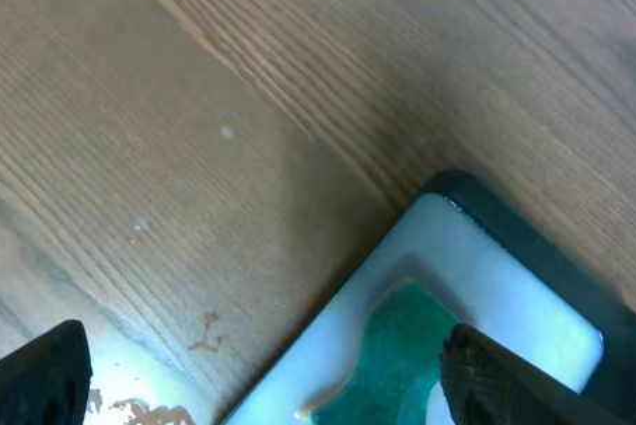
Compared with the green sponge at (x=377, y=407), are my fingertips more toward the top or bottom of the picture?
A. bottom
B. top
B. top
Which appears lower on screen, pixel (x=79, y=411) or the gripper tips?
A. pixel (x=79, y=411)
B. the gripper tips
A. pixel (x=79, y=411)
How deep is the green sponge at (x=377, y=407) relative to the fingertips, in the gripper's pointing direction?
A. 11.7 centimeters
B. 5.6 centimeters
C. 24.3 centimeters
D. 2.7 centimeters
A. 11.7 centimeters
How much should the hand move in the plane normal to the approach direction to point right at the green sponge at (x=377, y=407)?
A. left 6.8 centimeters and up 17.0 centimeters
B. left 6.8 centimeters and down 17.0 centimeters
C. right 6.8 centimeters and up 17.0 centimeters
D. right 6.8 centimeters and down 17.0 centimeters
D. right 6.8 centimeters and down 17.0 centimeters
